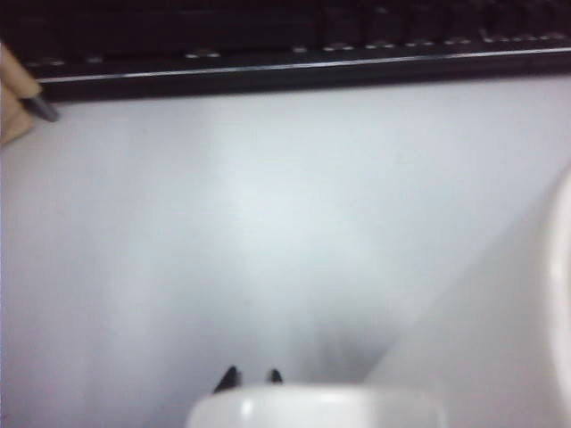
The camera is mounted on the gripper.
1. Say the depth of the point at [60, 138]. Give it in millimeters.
Around 189 mm.
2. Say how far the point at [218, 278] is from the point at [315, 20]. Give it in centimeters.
Around 14.1 cm.
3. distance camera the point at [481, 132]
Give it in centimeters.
Around 22.9 cm.
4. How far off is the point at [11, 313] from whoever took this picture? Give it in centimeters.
Around 14.4 cm.
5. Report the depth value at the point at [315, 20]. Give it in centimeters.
Around 21.0 cm.
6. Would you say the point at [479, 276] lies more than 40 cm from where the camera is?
No.
